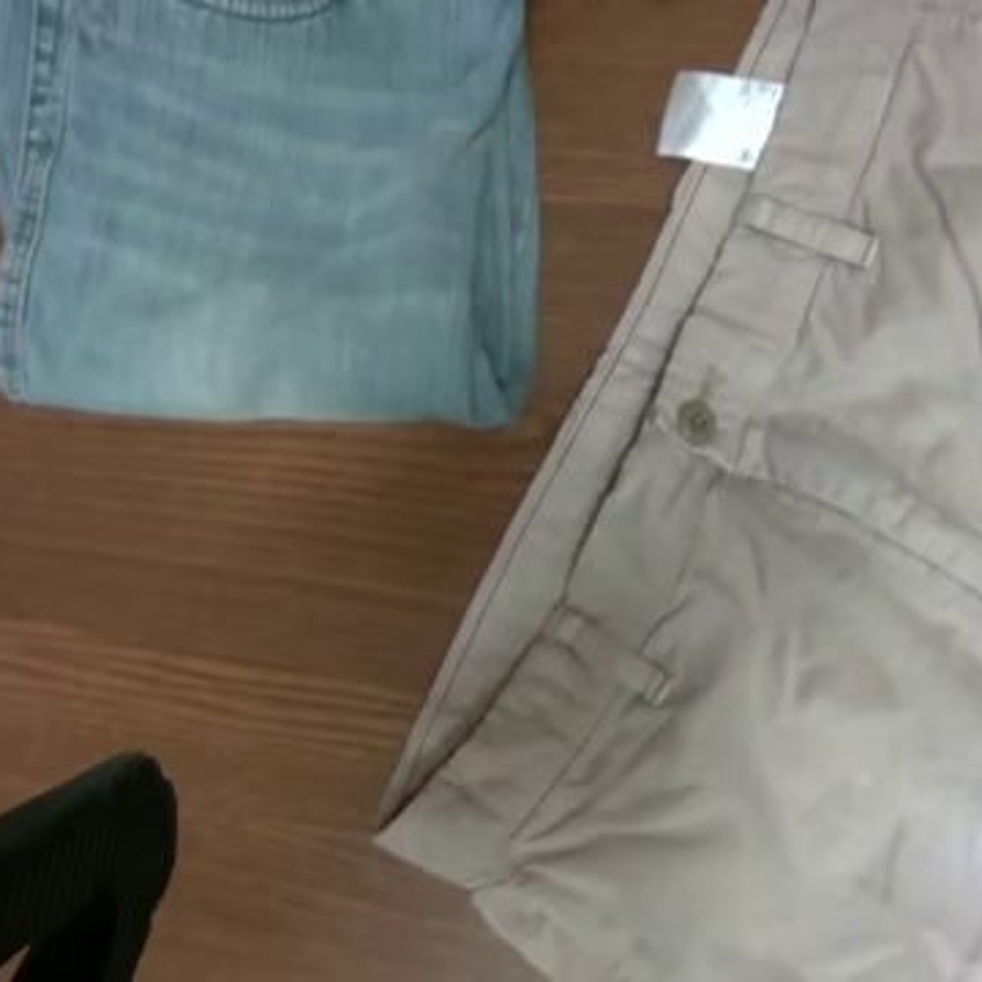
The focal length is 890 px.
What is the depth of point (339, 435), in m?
0.38
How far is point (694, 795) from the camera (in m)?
0.36
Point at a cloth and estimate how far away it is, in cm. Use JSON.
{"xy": [260, 154], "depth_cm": 35.1}
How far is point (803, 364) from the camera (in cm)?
35.7
